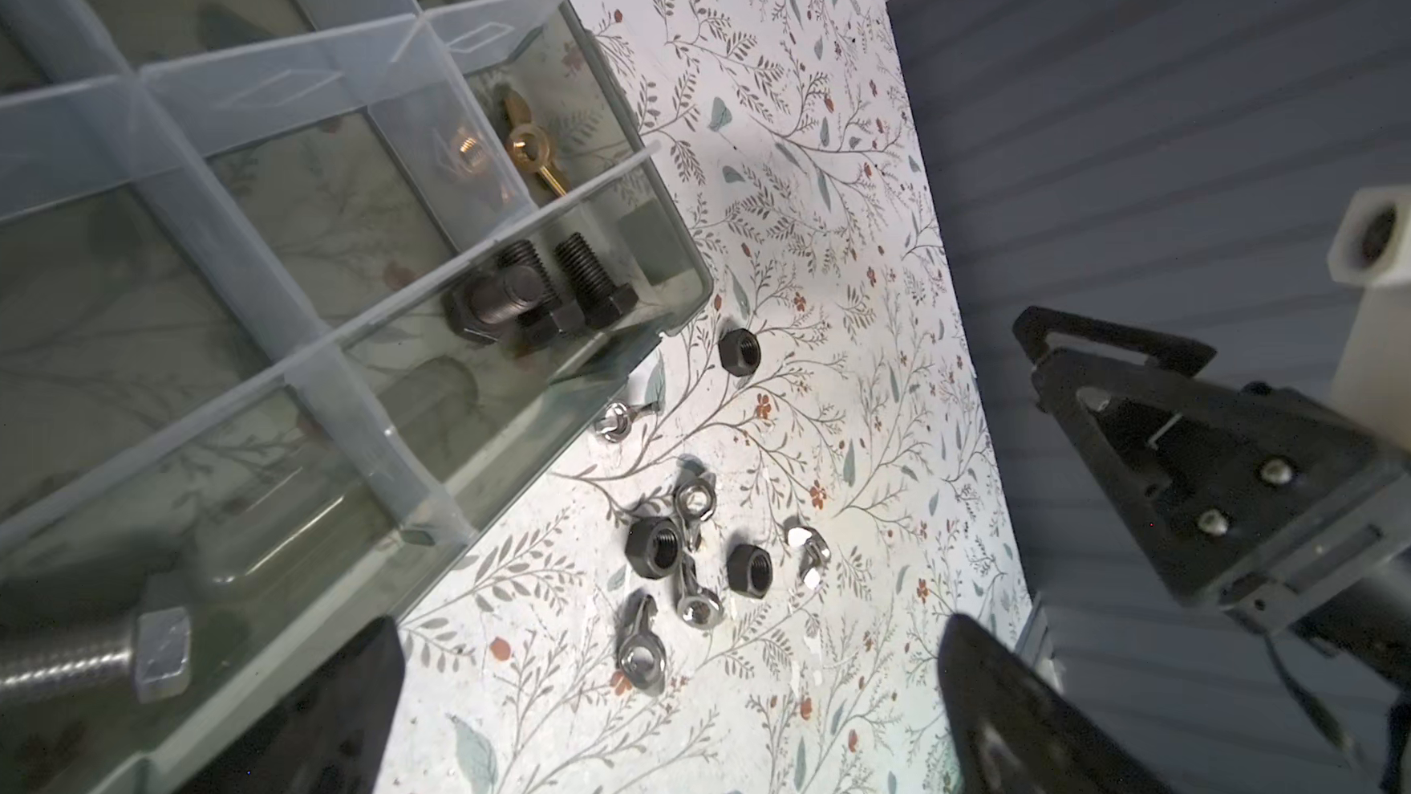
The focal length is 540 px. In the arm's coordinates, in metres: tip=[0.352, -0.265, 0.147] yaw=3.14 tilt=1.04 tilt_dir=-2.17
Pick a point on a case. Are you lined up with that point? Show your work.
Case: pixel (108, 356)
Spot straight below the gripper: (412, 592)
Gap right in the image ≈ -0.087 m
Gap up in the image ≈ 0.059 m
Image right, in the arm's axes = (cos(yaw), sin(yaw)) = (cos(3.14), sin(3.14)) = (-1.000, 0.002)
Image up, in the arm's axes = (-sin(yaw), cos(yaw)) = (-0.002, -1.000)
Move = gap right × image right + gap up × image up = -0.087 × (-1.000, 0.002) + 0.059 × (-0.002, -1.000) = (0.087, -0.059) m
New position = tip + move = (0.352, -0.265) + (0.087, -0.059) = (0.439, -0.324) m
Length of the move = √(0.087² + (-0.059)²) = 0.105 m
Lined up (within 0.02 m)? 0.105 ≥ 0.02, so no
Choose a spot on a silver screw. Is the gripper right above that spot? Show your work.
Silver screw: pixel (66, 669)
Spot straight below the gripper: (412, 592)
Gap right in the image ≈ -0.078 m
Gap up in the image ≈ -0.008 m
Image right, in the arm's axes = (cos(yaw), sin(yaw)) = (cos(3.14), sin(3.14)) = (-1.000, 0.002)
Image up, in the arm's axes = (-sin(yaw), cos(yaw)) = (-0.002, -1.000)
Move = gap right × image right + gap up × image up = -0.078 × (-1.000, 0.002) + (-0.008) × (-0.002, -1.000) = (0.078, 0.008) m
New position = tip + move = (0.352, -0.265) + (0.078, 0.008) = (0.430, -0.257) m
Length of the move = √(0.078² + 0.008²) = 0.078 m
Lined up (within 0.02 m)? 0.078 ≥ 0.02, so no
